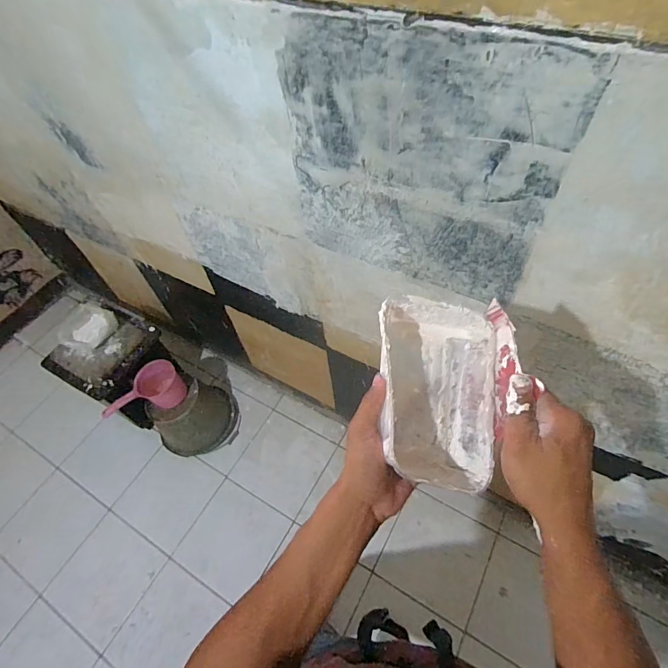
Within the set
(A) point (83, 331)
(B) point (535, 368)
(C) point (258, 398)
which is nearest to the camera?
(B) point (535, 368)

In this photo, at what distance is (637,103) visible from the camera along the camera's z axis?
39.1cm

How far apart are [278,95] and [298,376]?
1048 mm

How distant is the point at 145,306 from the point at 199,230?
87.2cm

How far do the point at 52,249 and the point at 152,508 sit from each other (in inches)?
53.72

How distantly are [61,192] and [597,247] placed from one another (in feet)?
4.907

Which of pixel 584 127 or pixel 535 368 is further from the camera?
pixel 535 368

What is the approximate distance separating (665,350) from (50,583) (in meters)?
1.772

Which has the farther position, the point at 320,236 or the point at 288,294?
the point at 288,294

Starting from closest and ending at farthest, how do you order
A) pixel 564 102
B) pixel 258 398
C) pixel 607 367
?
pixel 564 102 → pixel 607 367 → pixel 258 398

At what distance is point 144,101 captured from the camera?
2.506 feet

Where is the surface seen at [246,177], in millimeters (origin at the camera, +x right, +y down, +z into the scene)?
(-167, -300, 780)

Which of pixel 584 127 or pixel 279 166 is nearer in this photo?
pixel 584 127

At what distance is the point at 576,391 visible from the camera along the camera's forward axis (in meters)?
0.750

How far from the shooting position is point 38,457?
1654 mm

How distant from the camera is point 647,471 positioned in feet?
2.681

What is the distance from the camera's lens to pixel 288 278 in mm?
985

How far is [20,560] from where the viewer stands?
137.3 cm

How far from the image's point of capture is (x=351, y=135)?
1.924 ft

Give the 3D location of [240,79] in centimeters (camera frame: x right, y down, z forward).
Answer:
(-13.9, -38.0, 60.7)

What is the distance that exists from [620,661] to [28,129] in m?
1.508

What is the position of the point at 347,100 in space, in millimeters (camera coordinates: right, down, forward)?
(19, -314, 548)

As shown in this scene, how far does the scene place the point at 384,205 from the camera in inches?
25.78
